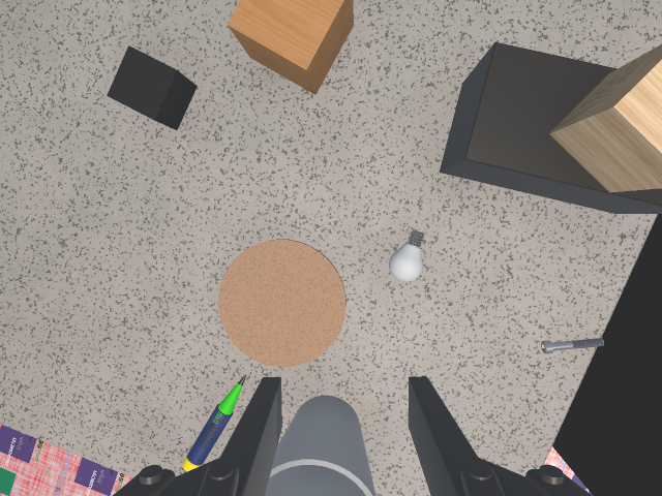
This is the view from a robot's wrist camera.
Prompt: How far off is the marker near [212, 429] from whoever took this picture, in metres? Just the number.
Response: 0.322

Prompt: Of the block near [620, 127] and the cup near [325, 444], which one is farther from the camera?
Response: cup

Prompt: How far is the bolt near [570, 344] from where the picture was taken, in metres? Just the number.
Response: 0.307

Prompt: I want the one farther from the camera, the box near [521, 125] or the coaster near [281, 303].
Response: coaster

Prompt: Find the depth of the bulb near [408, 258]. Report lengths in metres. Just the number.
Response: 0.294

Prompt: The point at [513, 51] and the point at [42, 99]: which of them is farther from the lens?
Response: point at [42, 99]

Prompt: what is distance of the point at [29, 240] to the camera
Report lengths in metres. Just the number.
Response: 0.335

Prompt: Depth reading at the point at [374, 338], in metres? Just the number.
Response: 0.323

